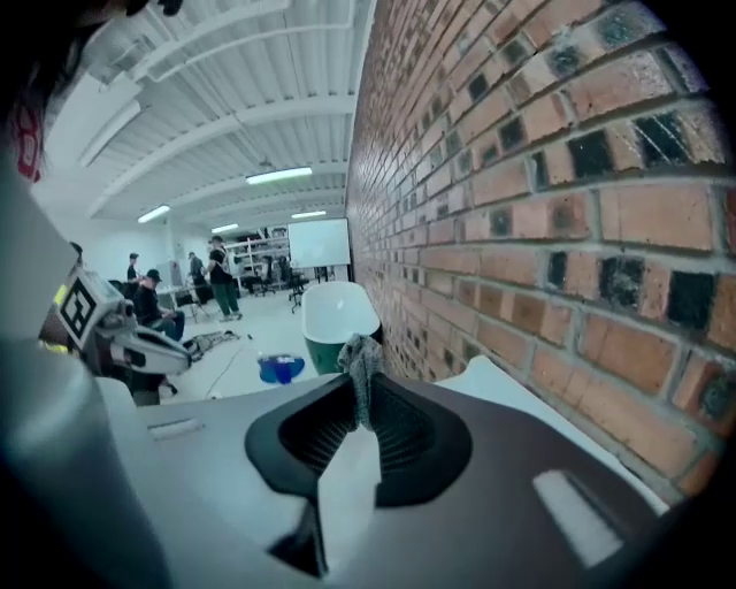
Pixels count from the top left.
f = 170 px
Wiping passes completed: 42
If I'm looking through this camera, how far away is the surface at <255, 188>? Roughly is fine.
3.1 metres

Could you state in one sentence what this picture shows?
The picture shows a wide-angle view from a gripper with a grey cloth at its tip, facing a bathtub beside a brick-patterned wall in a large workspace.

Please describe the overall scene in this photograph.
The photograph shows a bright indoor workspace with a white ribbed ceiling, a brick-patterned wall on the right and several people in the background on the left. A gripper in the foreground appears to hold a grey cloth, with a bathtub that is white inside and green outside standing beyond it. A blue object lies on the pale floor, and a large white board or screen stands at the far end of the room.

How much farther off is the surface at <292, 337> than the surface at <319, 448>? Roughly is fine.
2.0 metres

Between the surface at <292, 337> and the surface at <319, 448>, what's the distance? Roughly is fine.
2.3 metres

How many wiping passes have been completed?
A total of 42 wiping passes have been completed.

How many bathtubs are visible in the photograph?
One bathtub.

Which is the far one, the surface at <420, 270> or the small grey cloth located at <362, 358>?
the surface at <420, 270>

